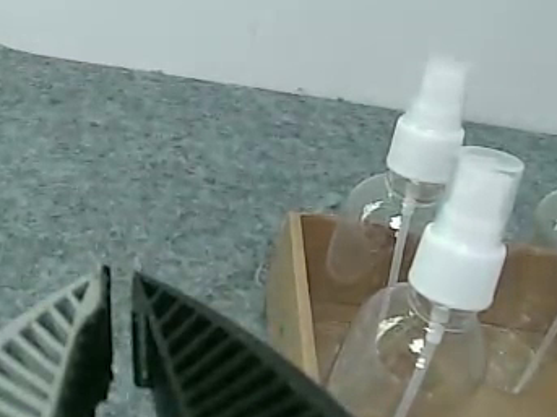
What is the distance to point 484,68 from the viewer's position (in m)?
0.560

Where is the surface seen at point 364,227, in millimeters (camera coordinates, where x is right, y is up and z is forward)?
(34, -8, 301)

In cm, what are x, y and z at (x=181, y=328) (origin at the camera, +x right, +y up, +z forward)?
(-1.5, -1.8, 11.3)

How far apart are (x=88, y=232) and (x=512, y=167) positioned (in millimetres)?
237

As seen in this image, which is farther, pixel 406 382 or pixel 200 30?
pixel 200 30

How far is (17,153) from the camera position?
420 millimetres

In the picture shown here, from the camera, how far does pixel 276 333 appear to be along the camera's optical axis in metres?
0.343

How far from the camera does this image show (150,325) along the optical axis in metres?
0.116

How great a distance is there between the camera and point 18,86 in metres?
0.473

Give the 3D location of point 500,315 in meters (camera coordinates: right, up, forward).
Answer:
(0.112, -0.054, 0.393)

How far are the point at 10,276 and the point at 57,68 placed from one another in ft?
0.675

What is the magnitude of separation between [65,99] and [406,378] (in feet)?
1.051

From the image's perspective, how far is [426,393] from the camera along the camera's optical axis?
0.245 m

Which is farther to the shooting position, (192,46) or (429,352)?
(192,46)

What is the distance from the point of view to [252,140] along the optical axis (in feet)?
1.615

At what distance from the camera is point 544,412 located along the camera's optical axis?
1.222ft

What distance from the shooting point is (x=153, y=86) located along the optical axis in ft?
1.687

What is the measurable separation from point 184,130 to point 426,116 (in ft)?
0.798

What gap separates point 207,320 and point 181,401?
0.018 metres

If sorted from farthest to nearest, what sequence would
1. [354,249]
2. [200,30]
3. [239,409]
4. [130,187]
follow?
[200,30]
[130,187]
[354,249]
[239,409]

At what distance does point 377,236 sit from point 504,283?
0.112 metres

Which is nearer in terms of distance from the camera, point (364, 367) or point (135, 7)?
point (364, 367)

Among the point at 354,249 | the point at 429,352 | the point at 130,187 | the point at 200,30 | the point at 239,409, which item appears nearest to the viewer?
the point at 239,409
